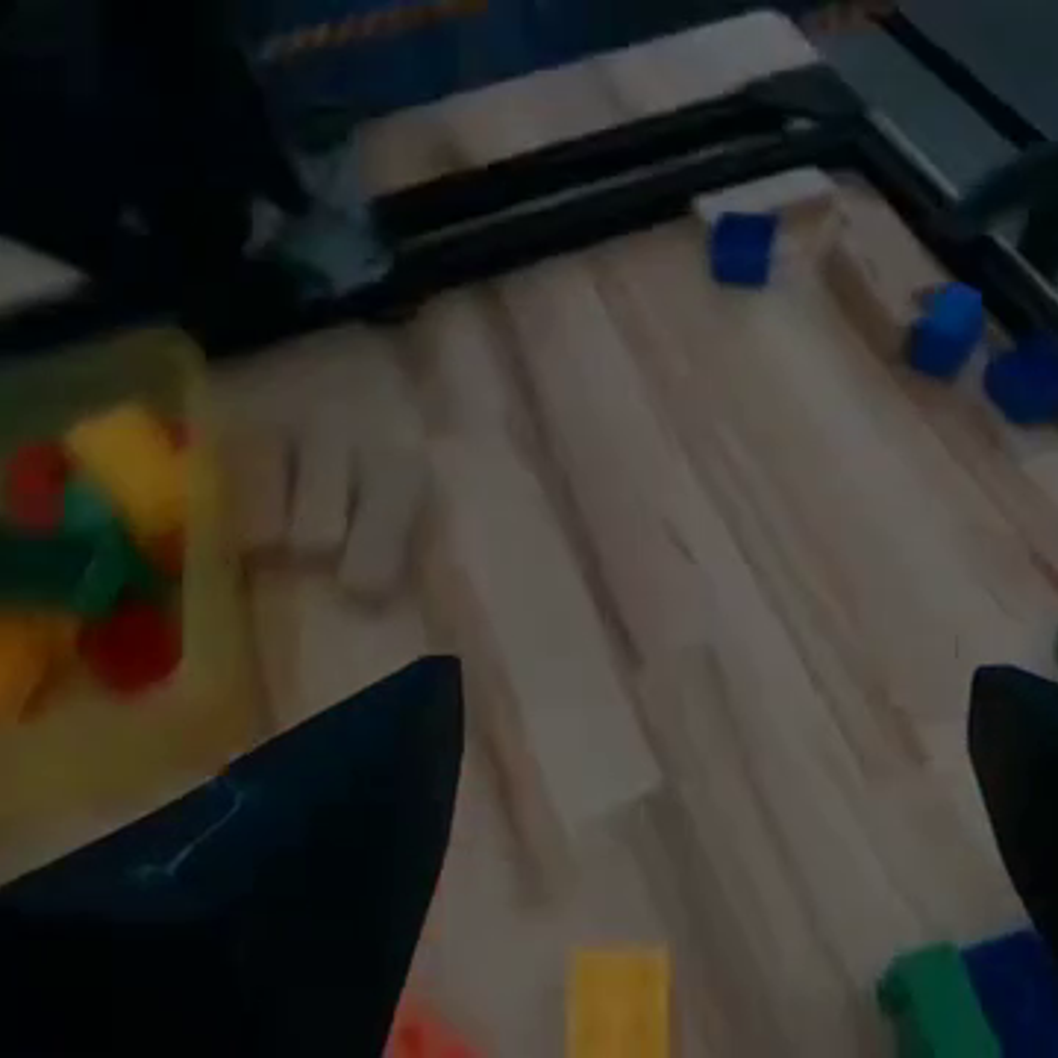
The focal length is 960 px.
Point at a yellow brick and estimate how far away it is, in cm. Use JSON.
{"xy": [121, 454], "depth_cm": 40.5}
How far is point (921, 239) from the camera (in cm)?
50.8
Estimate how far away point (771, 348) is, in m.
0.488
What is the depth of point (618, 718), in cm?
37.8
